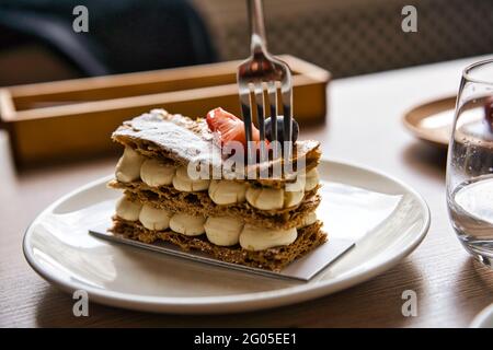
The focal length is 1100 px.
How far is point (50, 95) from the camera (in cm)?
83.7
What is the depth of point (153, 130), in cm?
61.0
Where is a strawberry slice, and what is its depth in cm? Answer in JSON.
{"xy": [229, 127], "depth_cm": 59.3}
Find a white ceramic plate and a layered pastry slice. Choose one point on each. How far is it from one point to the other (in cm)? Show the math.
White ceramic plate: pixel (215, 286), depth: about 54.6 cm
Layered pastry slice: pixel (213, 196), depth: about 57.3 cm
Gap in the image plane: about 4.4 cm
Depth gap = 57.3 - 54.6 = 2.7 cm
Straight-line distance = sqrt(gap in the image plane^2 + depth gap^2) = sqrt(4.4^2 + 2.7^2) = 5.2 cm
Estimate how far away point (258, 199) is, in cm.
55.5
